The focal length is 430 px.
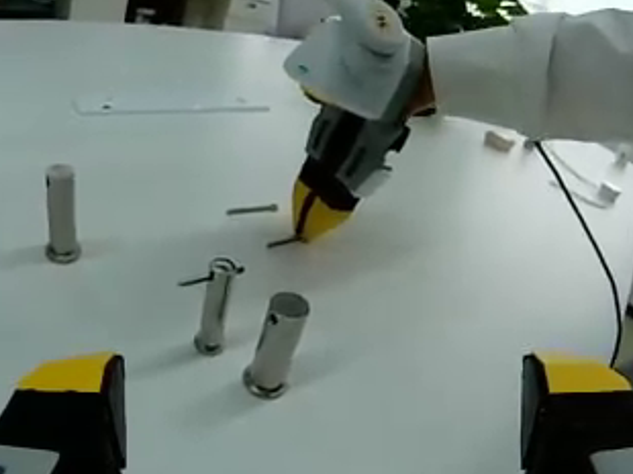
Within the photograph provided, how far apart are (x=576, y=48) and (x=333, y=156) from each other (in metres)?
0.201

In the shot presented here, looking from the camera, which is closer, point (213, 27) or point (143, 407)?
point (143, 407)

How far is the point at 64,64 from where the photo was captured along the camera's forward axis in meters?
0.566

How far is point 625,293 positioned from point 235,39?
1.085 meters

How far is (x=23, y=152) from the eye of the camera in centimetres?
34.3

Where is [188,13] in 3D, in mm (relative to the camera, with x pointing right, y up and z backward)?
(-1115, 1893, -3237)

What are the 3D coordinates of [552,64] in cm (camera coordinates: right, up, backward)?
(16.1, 11.1, -24.3)

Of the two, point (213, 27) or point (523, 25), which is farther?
point (213, 27)

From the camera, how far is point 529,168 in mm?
826

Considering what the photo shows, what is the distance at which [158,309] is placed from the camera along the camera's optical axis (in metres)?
0.258

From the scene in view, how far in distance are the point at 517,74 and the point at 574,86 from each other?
0.042 m

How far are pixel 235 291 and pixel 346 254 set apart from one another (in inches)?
4.54

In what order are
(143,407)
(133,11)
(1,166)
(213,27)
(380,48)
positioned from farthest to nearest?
(133,11) → (213,27) → (1,166) → (380,48) → (143,407)

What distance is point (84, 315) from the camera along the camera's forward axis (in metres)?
0.232

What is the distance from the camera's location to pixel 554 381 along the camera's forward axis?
3.61 inches

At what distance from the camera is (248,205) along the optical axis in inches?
15.53

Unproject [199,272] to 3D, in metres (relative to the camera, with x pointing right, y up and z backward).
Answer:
(-0.083, -0.027, -0.300)

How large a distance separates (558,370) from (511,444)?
18.5 cm

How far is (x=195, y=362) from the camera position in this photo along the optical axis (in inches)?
9.25

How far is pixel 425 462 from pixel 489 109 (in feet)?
0.766

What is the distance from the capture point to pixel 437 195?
54.7cm

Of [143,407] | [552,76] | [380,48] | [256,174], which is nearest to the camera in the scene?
[143,407]

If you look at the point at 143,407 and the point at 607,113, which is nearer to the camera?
the point at 143,407
